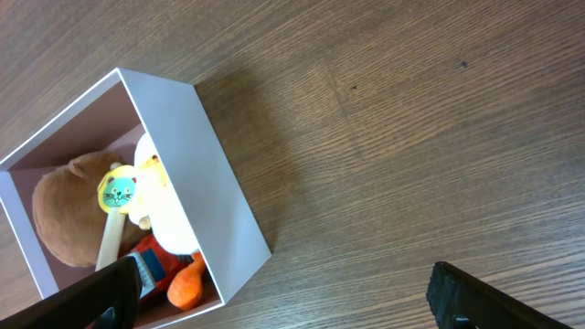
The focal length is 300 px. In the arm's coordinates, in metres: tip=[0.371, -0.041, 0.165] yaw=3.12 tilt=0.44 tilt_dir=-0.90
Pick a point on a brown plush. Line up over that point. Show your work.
Brown plush: pixel (69, 216)
Where the gripper would land: (349, 184)
Gap right in the image ≈ -0.240 m
Gap up in the image ≈ -0.030 m
Image right, in the arm's axes = (cos(yaw), sin(yaw)) = (cos(3.12), sin(3.12)) = (-1.000, 0.022)
Image up, in the arm's axes = (-sin(yaw), cos(yaw)) = (-0.022, -1.000)
Move = gap right × image right + gap up × image up = -0.240 × (-1.000, 0.022) + (-0.030) × (-0.022, -1.000) = (0.241, 0.025) m
Goal = tip + move = (0.371, -0.041) + (0.241, 0.025) = (0.612, -0.016) m
Length of the move = √(0.241² + 0.025²) = 0.242 m
Lined up before the move (within 0.02 m)? 0.242 ≥ 0.02, so no
